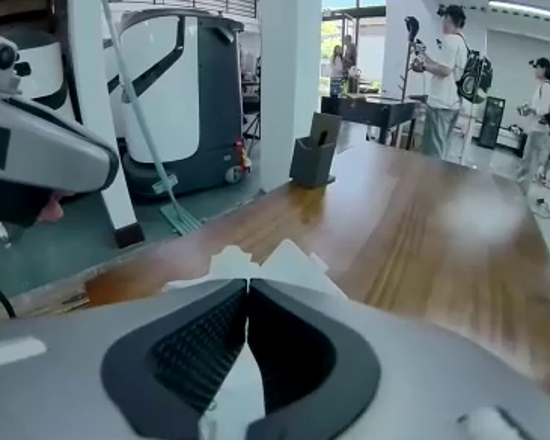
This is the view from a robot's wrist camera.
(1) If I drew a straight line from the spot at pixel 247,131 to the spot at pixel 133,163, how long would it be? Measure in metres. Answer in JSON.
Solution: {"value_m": 1.145}
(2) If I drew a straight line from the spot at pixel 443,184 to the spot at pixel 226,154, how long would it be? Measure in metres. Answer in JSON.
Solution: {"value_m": 1.090}
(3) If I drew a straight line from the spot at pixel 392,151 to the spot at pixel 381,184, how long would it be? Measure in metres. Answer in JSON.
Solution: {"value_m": 0.314}
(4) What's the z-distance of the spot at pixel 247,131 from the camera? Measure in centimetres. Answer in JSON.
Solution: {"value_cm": 197.5}
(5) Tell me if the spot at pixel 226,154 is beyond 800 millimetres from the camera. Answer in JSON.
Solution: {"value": true}
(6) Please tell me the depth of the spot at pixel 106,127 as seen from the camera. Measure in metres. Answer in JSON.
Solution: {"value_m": 0.628}
